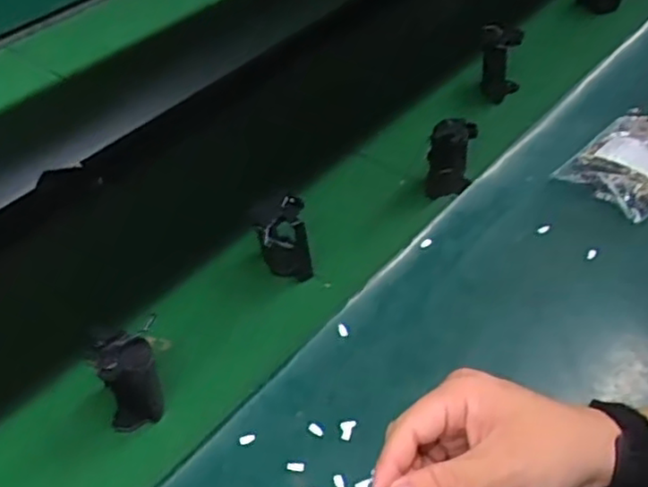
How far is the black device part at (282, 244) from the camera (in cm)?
58.9
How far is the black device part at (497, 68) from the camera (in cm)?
77.7
